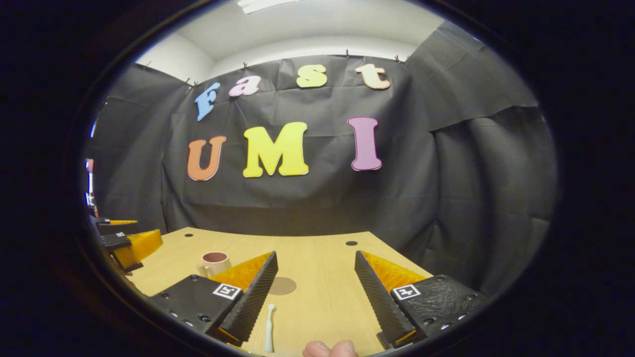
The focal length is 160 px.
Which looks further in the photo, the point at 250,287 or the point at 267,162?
the point at 267,162

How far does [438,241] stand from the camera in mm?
644

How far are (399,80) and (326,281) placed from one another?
1.22 meters

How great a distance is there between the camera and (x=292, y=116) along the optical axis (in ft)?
2.57

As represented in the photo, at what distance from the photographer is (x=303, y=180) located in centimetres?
74.8

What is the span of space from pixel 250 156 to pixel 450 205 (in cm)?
108.3

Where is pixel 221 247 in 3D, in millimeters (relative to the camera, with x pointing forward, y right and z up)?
(545, -428, -319)

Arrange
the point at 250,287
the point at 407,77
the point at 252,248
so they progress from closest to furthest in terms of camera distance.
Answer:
the point at 250,287
the point at 252,248
the point at 407,77

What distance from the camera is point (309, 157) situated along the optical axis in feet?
2.47

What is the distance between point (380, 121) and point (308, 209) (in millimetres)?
629

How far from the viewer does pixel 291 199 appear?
0.74m

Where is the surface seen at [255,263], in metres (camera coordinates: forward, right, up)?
(0.117, -0.057, -0.081)

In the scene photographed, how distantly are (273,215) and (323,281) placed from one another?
485 millimetres

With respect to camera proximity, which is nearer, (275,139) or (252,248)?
(252,248)

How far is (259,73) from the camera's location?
32.40 inches

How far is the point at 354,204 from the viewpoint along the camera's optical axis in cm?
74.5

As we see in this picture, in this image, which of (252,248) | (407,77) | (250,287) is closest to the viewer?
(250,287)

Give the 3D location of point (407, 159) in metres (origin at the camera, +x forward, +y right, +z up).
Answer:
(0.725, 0.456, 0.140)

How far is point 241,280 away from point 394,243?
33.02 inches

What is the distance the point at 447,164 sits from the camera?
0.62 meters

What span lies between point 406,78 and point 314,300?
4.384ft

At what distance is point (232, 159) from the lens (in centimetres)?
77.4

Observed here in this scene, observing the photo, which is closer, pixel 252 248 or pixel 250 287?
pixel 250 287
